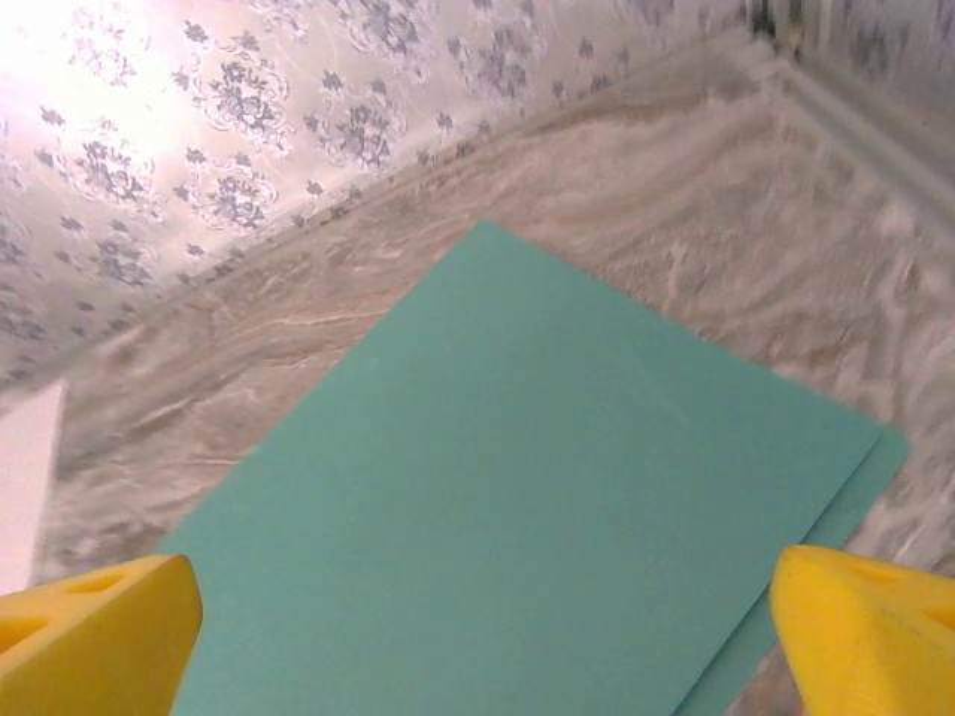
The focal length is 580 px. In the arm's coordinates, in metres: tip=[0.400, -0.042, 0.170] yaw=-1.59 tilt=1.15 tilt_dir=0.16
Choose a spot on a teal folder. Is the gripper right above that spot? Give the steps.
Teal folder: at (531, 503)
Where the gripper would land: (648, 706)
Offset right in the picture ~ -0.037 m
Offset up in the picture ~ 0.082 m
Picture right, in the arm's axes = (cos(yaw), sin(yaw)) = (cos(-1.59), sin(-1.59)) = (-0.019, -1.000)
Picture up, in the arm's axes = (-sin(yaw), cos(yaw)) = (1.000, -0.019)
Move = offset right * picture right + offset up * picture up = -0.037 * (-0.019, -1.000) + 0.082 * (1.000, -0.019) = (0.083, 0.035) m
Goal = tip + move = (0.400, -0.042) + (0.083, 0.035) = (0.483, -0.007) m
Distance to move = sqrt(0.083**2 + 0.035**2) = 0.090 m
Lined up (within 0.02 m)? 0.090 >= 0.02, so no
